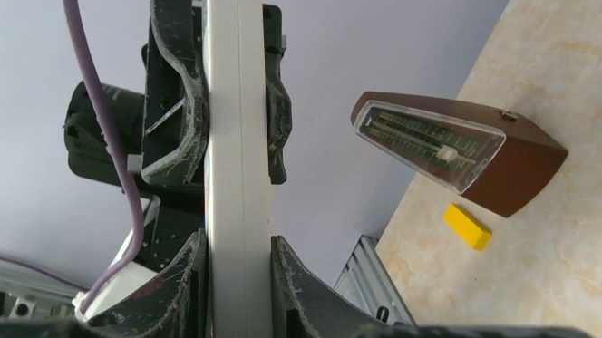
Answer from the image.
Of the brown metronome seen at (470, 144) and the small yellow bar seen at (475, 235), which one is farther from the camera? Probably the small yellow bar.
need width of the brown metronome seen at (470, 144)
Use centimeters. Around 9.9 centimeters, I'd say.
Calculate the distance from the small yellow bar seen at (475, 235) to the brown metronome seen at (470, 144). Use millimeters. Estimated: 124 millimeters.
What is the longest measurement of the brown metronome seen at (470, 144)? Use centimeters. My estimate is 19.5 centimeters.
